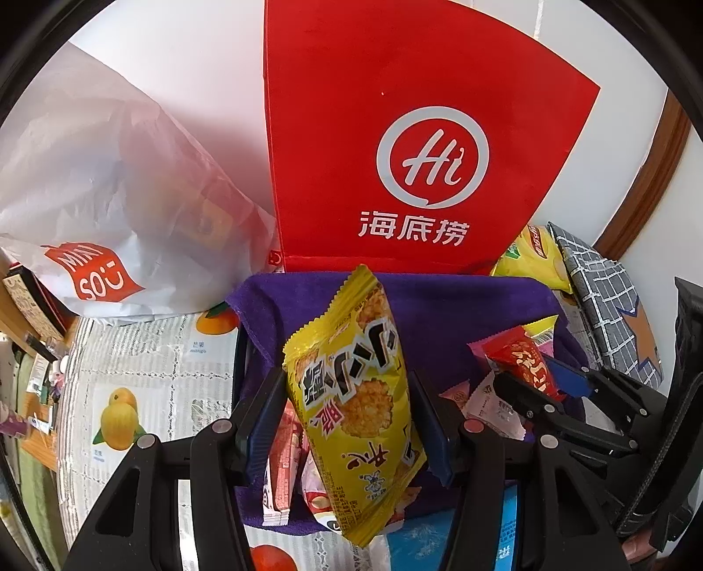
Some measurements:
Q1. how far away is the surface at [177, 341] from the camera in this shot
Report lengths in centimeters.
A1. ~22.9 centimeters

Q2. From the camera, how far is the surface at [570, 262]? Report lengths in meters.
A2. ~0.294 meters

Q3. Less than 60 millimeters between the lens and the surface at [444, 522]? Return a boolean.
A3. false

